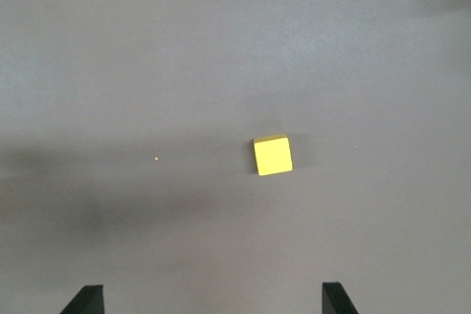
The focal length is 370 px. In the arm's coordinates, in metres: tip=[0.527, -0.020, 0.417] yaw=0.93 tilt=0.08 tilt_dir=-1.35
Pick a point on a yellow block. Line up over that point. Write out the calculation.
Yellow block: pixel (272, 149)
Where the gripper would land: (242, 145)
Error right in the image ≈ 0.044 m
Error up in the image ≈ 0.000 m
Image right, in the arm's axes = (cos(yaw), sin(yaw)) = (cos(0.93), sin(0.93)) = (0.598, 0.802)
Image up, in the arm's axes = (-sin(yaw), cos(yaw)) = (-0.802, 0.598)
Move = error right · image right + error up · image up = 0.044 · (0.598, 0.802) + 0.000 · (-0.802, 0.598) = (0.026, 0.035) m
New position = tip + move = (0.527, -0.020) + (0.026, 0.035) = (0.553, 0.015) m
Length of the move = √(0.026² + 0.035²) = 0.044 m
Lined up already (within 0.02 m)? 0.044 ≥ 0.02, so no
